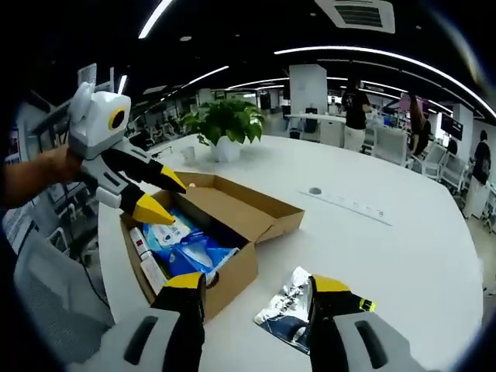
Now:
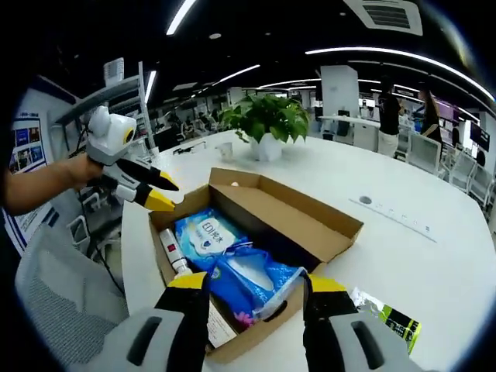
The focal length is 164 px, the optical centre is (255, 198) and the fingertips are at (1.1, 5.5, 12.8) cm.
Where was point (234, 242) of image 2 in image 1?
[188, 233]
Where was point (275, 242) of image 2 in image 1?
[218, 230]
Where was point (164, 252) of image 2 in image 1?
[134, 247]
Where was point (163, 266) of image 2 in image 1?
[134, 260]
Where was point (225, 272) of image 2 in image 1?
[179, 256]
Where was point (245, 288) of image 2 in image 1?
[192, 267]
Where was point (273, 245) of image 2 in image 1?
[218, 233]
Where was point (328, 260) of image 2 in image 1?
[259, 241]
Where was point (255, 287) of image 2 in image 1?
[199, 265]
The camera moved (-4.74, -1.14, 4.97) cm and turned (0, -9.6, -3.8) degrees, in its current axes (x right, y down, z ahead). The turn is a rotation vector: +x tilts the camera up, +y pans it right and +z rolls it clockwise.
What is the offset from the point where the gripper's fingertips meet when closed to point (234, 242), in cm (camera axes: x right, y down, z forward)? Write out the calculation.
Same point in image 1: (188, 233)
Lens distortion: too large to triangulate
Estimated depth ≈ 27.2 cm
Right of the camera = (x − centre x) × depth ÷ focal length = (234 − 255) × 27.2 ÷ 164 = -3.5 cm
Down from the camera = (y − centre y) × depth ÷ focal length = (242 − 198) × 27.2 ÷ 164 = 7.3 cm
Offset = (right, down, depth) − fingertips = (-3.5, 7.3, 27.2) − (1.1, 5.5, 12.8) = (-4.6, 1.8, 14.4) cm
Between the fingers? no
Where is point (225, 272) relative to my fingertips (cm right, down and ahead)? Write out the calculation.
Same point in image 1: (179, 256)
Lens distortion: significant, but it mostly cancels in the depth
With the camera's turn undone = (179, 256) rotated by (0, 9.6, 3.8) degrees = (207, 248)
Disparity in y = 248 − 272 = -24 px
Pixels from centre = 248 − 198 = 50 px
Depth = (focal length × move down − pixels from centre × move ahead) ÷ disparity = (164 × (-1.14) − 50 × 4.97) ÷ (-24) = (-186.96 − 248.5) ÷ (-24) = -435.46 ÷ (-24) = 18.1 cm
Right of the camera ≈ -3.5 cm
Down from the camera ≈ 8.8 cm
Offset = (right, down, depth) − fingertips = (-3.5, 8.8, 18.1) − (1.1, 5.5, 12.8) = (-4.6, 3.3, 5.3) cm
Between the fingers? no
